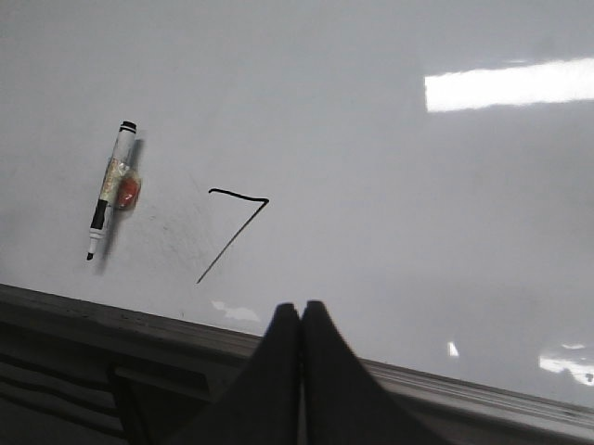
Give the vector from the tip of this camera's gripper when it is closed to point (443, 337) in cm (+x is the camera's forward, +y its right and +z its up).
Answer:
(18.6, 9.4, -5.1)

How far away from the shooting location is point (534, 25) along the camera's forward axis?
12.80 inches

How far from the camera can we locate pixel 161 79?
1.547 ft

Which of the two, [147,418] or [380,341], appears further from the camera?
[147,418]

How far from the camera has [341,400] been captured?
0.071 m

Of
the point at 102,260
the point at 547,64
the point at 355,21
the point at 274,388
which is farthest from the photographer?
the point at 102,260

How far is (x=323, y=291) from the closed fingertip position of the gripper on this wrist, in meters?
0.232

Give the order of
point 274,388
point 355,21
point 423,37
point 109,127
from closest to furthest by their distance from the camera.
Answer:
point 274,388 < point 423,37 < point 355,21 < point 109,127

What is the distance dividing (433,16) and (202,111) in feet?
0.727

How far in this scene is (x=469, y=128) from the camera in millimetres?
329

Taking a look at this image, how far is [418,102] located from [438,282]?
0.451 feet

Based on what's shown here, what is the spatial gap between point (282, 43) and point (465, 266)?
0.835 ft

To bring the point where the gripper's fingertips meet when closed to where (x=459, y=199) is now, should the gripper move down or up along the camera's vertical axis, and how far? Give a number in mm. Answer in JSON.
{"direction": "up", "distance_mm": 41}

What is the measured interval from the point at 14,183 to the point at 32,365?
0.253 m

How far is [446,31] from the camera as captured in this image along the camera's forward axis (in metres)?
0.352

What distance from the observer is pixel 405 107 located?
1.158ft

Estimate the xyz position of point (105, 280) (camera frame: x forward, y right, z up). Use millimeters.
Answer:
(442, -189, -65)

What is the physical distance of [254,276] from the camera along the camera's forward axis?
37.5 cm

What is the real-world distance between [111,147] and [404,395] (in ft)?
1.215

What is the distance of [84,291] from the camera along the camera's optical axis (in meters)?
0.449

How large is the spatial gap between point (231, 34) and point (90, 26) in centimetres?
20.4

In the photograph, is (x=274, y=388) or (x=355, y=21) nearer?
(x=274, y=388)

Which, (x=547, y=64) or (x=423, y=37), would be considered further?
(x=423, y=37)

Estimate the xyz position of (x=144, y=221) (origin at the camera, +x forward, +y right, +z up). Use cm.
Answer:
(43.9, -15.1, -0.8)

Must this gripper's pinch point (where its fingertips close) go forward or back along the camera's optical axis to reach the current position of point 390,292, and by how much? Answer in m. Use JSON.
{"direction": "forward", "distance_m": 0.208}

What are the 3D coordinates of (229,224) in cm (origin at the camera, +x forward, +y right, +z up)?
(39.7, -6.2, -1.0)

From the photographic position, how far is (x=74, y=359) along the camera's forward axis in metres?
0.559
